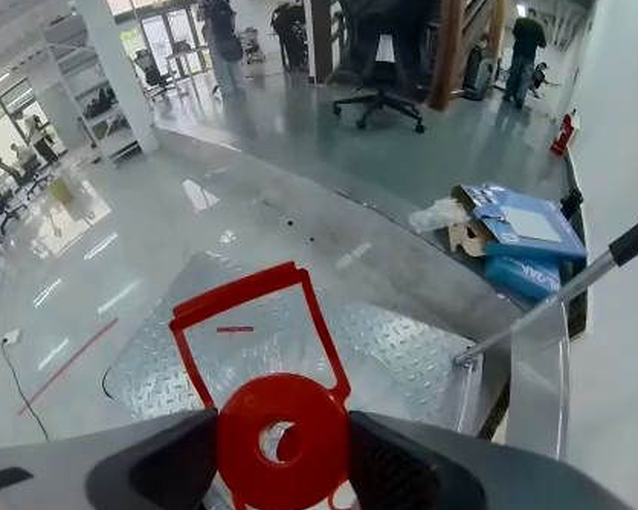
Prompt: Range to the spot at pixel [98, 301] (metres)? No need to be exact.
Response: about 0.9 m

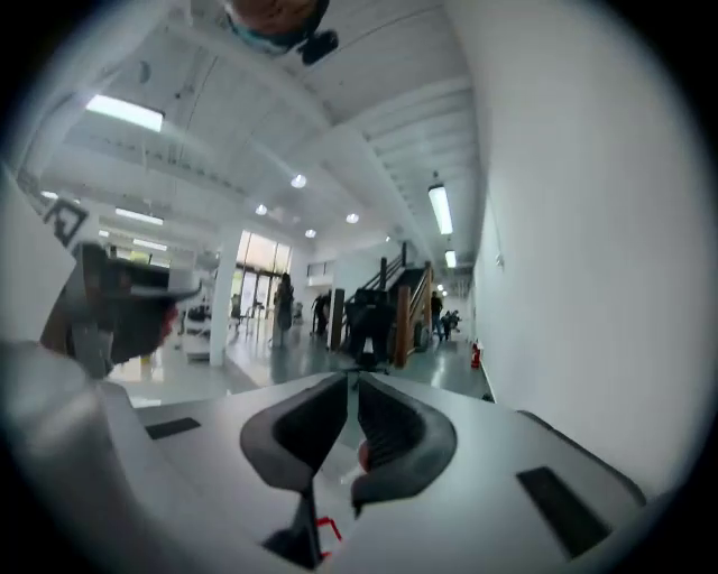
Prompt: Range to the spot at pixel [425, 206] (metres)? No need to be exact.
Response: about 2.4 m

